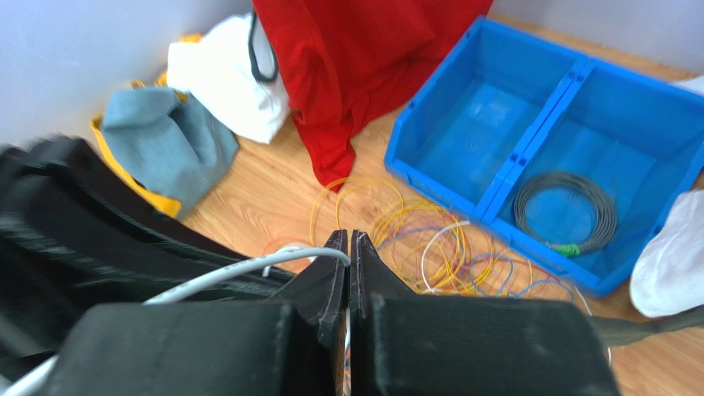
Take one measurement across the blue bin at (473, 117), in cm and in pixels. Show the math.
Actual size ≈ 15.1 cm
Edges: (430, 76), (529, 142)
Size in pixels = √((529 − 430)² + (142 − 76)²) = 119 px
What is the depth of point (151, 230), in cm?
14.2
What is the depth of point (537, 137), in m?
0.407
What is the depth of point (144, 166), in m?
0.526
